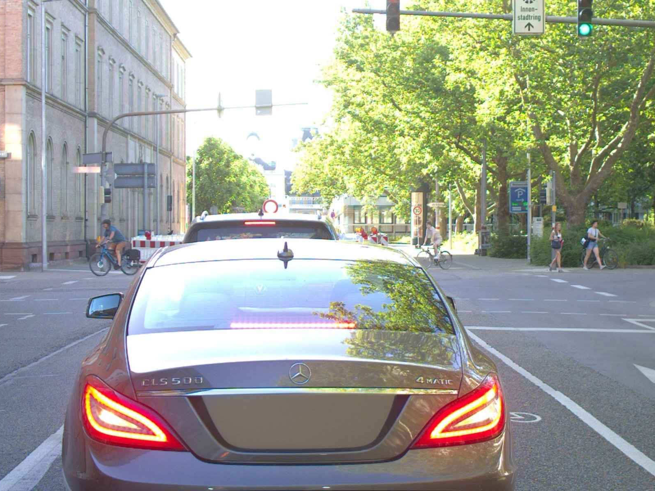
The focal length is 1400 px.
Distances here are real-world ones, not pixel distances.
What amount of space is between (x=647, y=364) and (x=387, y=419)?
11275 mm

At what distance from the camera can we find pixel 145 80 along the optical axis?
69071 millimetres

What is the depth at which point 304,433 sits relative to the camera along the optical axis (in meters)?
5.17

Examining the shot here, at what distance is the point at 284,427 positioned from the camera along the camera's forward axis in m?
5.13

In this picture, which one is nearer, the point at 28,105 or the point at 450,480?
the point at 450,480

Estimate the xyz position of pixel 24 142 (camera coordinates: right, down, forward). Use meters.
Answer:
(-9.57, -3.24, 44.23)

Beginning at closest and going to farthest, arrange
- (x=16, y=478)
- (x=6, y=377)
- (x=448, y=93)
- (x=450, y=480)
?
(x=450, y=480)
(x=16, y=478)
(x=6, y=377)
(x=448, y=93)

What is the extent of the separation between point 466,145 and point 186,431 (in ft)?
223

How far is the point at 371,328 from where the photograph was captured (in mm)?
5536

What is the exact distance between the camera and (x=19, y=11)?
44.2 metres

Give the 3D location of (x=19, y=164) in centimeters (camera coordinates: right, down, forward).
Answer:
(-974, -255, 4433)

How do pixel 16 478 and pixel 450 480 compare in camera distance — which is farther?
pixel 16 478

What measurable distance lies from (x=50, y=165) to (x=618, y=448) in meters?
39.2

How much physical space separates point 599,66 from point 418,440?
42.7 meters

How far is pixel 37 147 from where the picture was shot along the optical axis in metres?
44.5

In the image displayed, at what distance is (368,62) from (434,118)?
5.46 metres

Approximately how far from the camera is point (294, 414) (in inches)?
201

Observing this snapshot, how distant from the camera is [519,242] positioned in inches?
2661

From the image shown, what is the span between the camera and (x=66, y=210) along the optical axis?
49934mm

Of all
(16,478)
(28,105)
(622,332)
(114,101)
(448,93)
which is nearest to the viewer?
(16,478)

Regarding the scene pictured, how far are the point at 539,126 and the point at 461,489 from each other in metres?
48.0

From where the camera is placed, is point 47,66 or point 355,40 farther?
point 355,40

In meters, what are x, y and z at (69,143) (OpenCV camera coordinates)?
(-9.23, -3.63, 50.24)
